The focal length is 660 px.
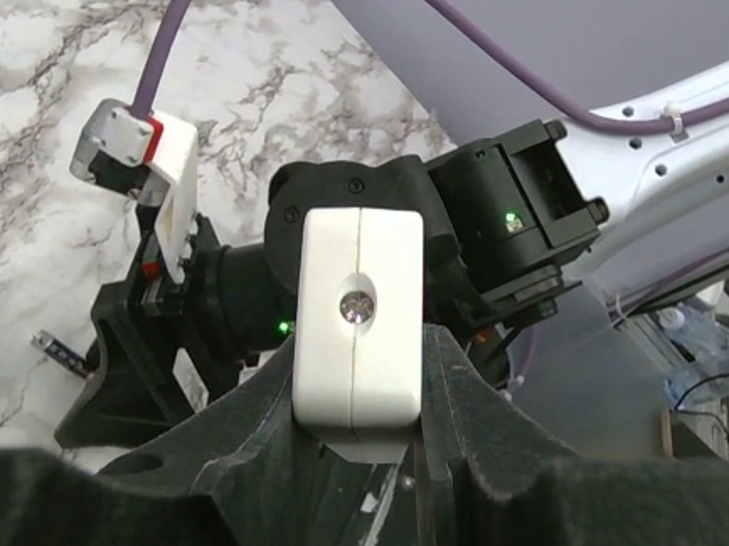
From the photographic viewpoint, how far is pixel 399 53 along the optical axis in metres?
0.814

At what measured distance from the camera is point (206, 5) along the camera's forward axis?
0.626 metres

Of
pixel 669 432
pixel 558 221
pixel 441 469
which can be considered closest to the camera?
pixel 441 469

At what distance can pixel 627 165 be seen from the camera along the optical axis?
12.16 inches

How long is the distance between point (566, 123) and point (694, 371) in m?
0.720

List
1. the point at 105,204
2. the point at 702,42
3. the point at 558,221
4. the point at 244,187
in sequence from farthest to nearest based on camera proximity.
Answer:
the point at 702,42 → the point at 244,187 → the point at 105,204 → the point at 558,221

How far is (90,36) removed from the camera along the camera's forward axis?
0.521m

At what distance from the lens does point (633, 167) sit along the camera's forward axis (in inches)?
12.15

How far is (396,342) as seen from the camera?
0.097 meters

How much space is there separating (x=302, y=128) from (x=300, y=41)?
0.407 feet

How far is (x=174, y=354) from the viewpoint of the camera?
0.320m

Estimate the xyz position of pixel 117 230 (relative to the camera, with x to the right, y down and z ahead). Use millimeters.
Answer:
(-170, -30, 464)

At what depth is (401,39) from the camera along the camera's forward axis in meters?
0.804

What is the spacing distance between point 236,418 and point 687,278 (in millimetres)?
845

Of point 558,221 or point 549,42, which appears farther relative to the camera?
point 549,42

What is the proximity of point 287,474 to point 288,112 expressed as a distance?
1.891 feet

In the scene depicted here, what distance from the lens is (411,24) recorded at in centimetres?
78.8

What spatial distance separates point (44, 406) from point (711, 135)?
38.7 cm

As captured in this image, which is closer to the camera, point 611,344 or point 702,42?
point 702,42

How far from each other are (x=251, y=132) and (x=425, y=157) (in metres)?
0.242

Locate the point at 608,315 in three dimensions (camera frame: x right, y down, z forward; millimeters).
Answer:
(334, 58, 883)

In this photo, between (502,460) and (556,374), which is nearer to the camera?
(502,460)

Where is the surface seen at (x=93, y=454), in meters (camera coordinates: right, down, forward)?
(-0.156, 0.104, 0.390)
